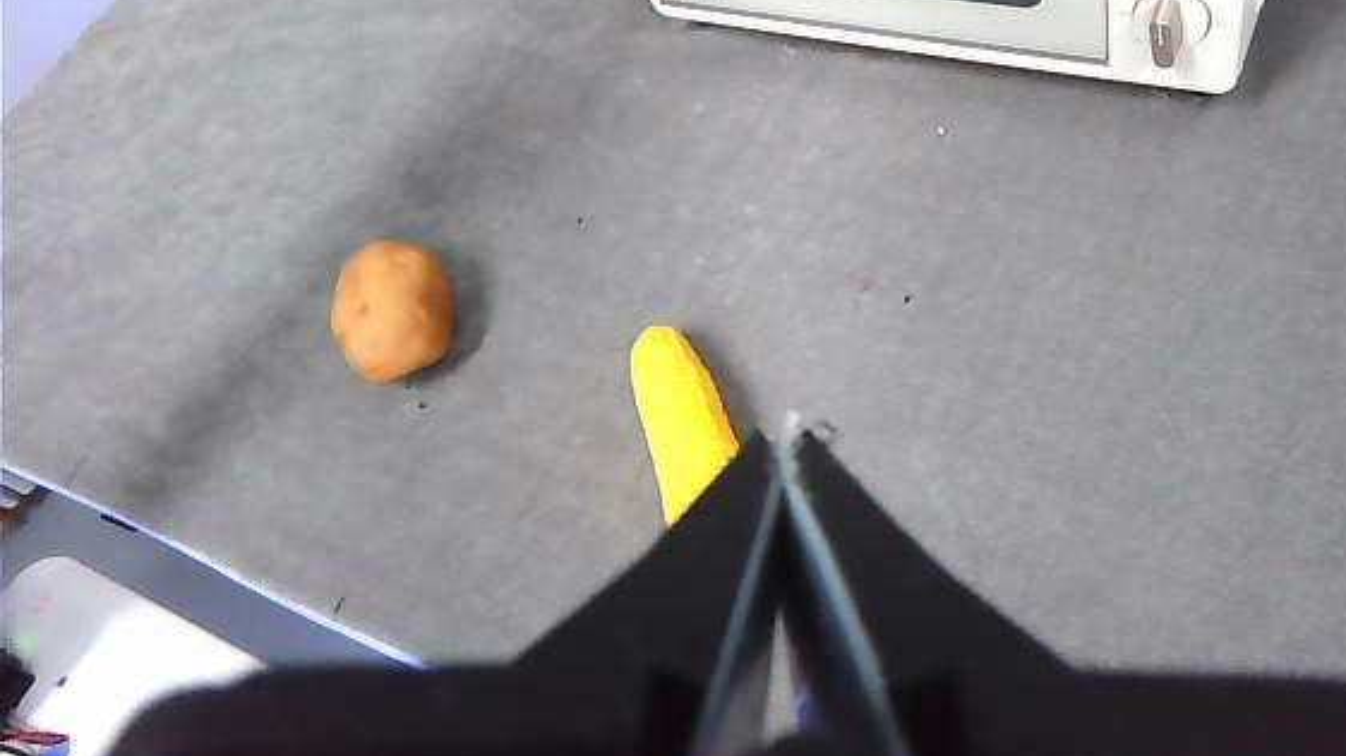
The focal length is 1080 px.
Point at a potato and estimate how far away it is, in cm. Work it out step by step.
Position in the image: (392, 313)
Edges: (365, 248), (419, 368)
Size in the image = √((419 − 365)² + (368 − 248)²) = 132 px
Actual size ≈ 7.7 cm
Distance = focal length × actual size / size in the image = 1080 × 7.7 / 132 = 63.0 cm
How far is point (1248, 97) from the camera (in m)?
0.59
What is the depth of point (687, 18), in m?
0.71
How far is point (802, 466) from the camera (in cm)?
11.7
